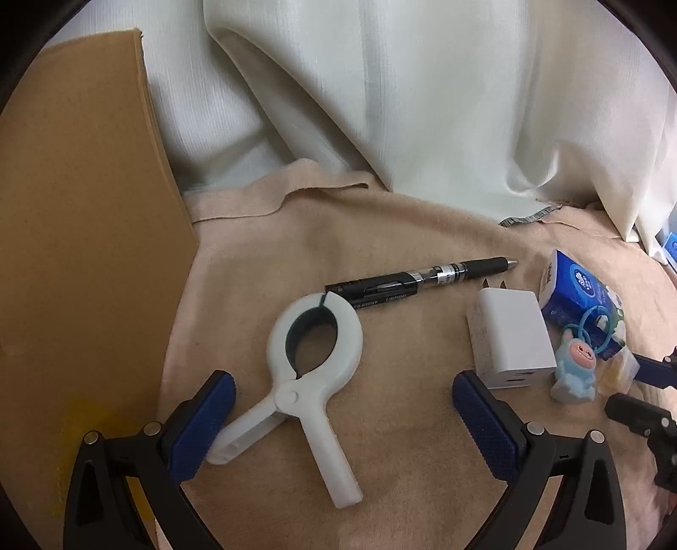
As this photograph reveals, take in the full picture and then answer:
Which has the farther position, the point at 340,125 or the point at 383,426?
the point at 340,125

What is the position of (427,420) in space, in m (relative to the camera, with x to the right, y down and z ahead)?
(0.038, 0.056, 0.099)

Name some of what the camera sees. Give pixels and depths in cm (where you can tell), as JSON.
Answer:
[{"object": "cardboard box", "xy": [76, 253]}, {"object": "white clamp", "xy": [314, 372], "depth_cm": 10.1}]

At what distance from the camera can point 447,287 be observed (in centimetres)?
14.1

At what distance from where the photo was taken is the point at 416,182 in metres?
0.19

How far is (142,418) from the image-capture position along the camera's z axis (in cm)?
8.6

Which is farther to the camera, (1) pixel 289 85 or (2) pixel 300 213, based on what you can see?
(2) pixel 300 213

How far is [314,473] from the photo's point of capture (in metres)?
0.09

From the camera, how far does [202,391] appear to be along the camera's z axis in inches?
3.37

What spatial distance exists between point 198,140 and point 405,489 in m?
0.26

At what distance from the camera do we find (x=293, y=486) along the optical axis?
0.08 meters

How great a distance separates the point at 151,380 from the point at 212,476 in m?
0.06

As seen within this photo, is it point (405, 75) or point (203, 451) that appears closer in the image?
point (203, 451)

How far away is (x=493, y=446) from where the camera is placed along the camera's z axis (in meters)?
0.06

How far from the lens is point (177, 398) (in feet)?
0.35

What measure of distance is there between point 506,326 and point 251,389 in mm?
121

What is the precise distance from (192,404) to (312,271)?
0.323 ft

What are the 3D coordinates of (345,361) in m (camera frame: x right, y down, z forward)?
(0.002, 0.028, 0.104)
